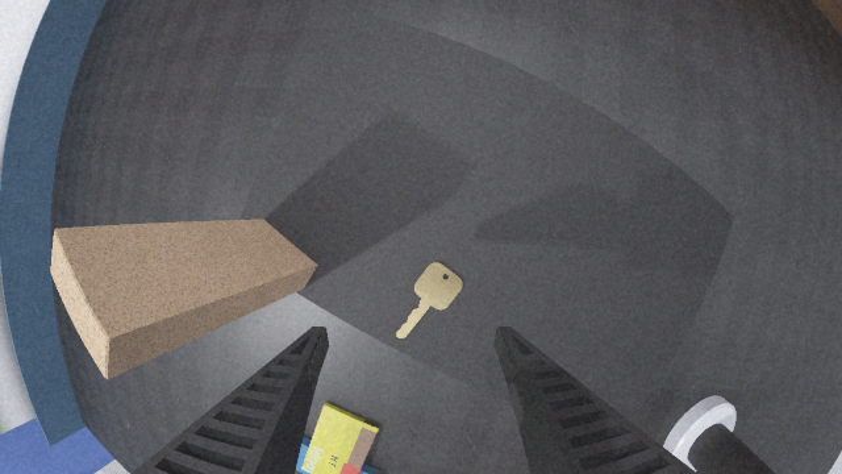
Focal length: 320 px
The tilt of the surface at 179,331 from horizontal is 90°.
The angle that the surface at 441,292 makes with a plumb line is 90°.
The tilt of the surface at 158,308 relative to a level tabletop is 90°.
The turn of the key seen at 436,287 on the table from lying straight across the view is 54°.
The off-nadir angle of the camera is 8°.
